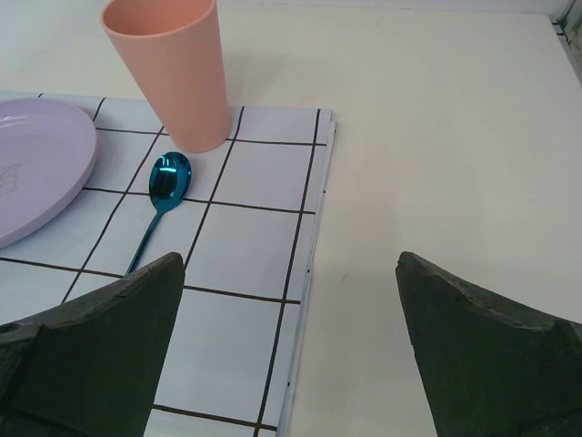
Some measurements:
Prompt: please estimate depth for the spot at (539, 56)
I need it in centimetres. Roughly is fine.
Response: 44 centimeters

Prompt: Given the spot at (526, 29) and the spot at (380, 392), return the one farther from the camera.
Response: the spot at (526, 29)

Prompt: 4.9 centimeters: is the spot at (75, 321) farther than that from the camera? Write 1 for yes and 0 for no.
Response: 1

Prompt: The spot at (283, 400) is how far from the camera, in centimetres? Roughly is fine.
Response: 22 centimeters

